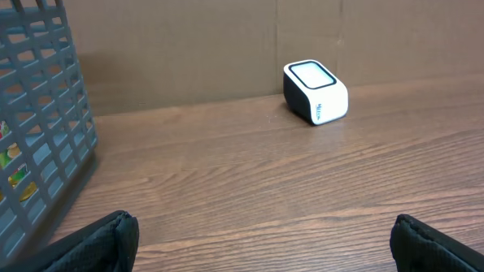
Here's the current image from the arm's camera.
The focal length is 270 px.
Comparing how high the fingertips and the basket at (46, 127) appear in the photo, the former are lower.
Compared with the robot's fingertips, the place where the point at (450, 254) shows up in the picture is lower.
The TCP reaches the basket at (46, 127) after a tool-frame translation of 23 cm left, 5 cm down and 19 cm forward.
